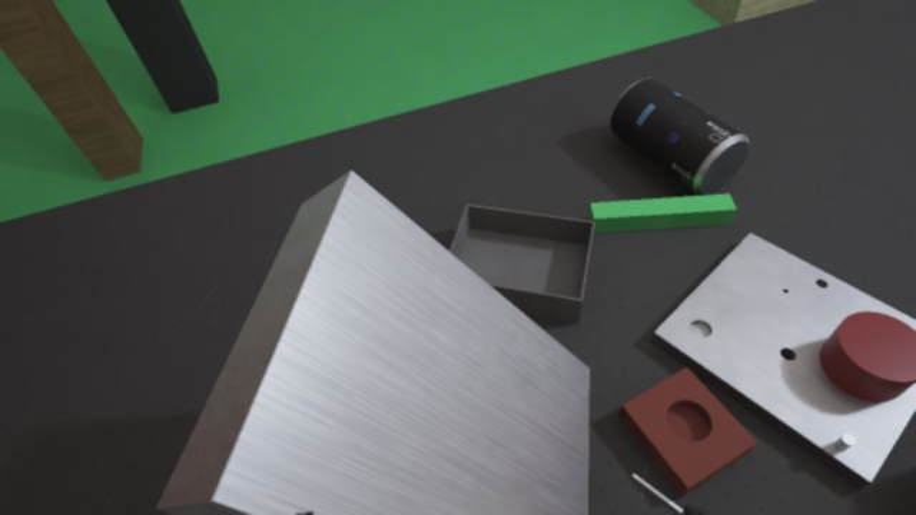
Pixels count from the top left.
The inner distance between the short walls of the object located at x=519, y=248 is 11.3 cm.
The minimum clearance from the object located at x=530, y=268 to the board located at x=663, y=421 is 7.9 cm.
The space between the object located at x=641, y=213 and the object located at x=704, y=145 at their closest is 0.7 cm.
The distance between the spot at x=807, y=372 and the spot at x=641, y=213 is 18.0 cm.
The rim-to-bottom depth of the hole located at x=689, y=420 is 1.1 cm.
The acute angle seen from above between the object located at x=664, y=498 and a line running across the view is 42°.
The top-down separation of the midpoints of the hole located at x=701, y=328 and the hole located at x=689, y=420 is 8.0 cm.
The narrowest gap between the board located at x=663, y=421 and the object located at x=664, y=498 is 0.6 cm.
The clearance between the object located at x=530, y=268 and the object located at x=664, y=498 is 12.3 cm.
